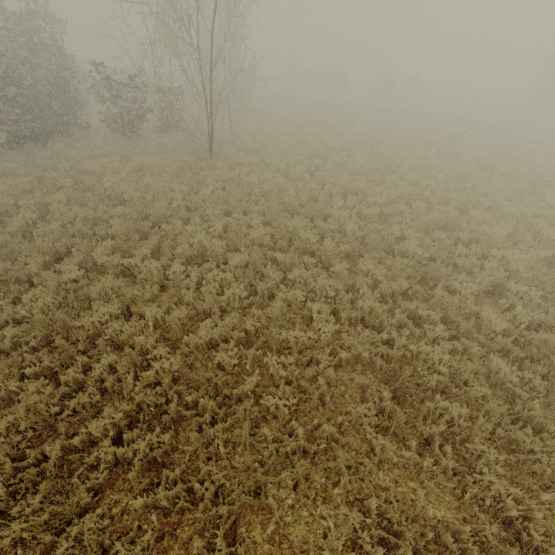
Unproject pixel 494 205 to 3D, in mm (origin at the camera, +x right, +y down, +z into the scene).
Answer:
(8293, -2764, 10594)

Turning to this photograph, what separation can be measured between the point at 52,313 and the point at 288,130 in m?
18.4

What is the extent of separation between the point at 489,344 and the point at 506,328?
2.03 feet

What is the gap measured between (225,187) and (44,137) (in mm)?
11899

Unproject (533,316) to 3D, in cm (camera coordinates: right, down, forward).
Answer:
(558, 86, 604)

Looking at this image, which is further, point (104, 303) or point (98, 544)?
point (104, 303)

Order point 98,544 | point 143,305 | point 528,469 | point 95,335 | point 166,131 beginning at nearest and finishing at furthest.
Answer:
point 98,544 → point 528,469 → point 95,335 → point 143,305 → point 166,131

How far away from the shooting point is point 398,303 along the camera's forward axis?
6.37 metres

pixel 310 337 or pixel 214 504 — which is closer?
pixel 214 504

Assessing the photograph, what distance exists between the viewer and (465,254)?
26.1 ft

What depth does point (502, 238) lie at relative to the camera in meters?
8.19

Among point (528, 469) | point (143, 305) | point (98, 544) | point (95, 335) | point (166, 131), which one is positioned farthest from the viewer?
point (166, 131)

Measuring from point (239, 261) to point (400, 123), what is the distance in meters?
21.0

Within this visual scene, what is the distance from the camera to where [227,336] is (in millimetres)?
5555

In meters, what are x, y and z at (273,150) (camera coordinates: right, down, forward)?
(-0.21, -6.97, 15.23)

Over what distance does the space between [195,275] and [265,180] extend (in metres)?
6.78

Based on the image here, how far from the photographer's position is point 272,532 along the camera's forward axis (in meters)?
3.47

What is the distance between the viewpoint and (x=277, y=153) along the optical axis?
1589 centimetres

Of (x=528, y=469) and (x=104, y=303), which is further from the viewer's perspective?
(x=104, y=303)

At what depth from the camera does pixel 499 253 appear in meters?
7.45

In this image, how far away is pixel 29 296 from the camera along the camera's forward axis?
5.70 meters

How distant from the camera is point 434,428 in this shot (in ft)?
13.6
